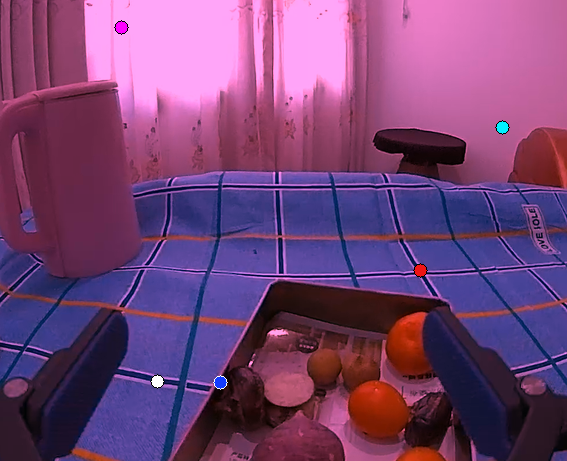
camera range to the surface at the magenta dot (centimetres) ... 85.2
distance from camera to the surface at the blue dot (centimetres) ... 19.0
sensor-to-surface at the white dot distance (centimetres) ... 23.6
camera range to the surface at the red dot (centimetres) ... 37.9
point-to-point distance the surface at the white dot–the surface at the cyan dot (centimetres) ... 258.6
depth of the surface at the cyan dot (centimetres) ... 207.2
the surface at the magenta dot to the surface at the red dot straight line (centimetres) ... 102.1
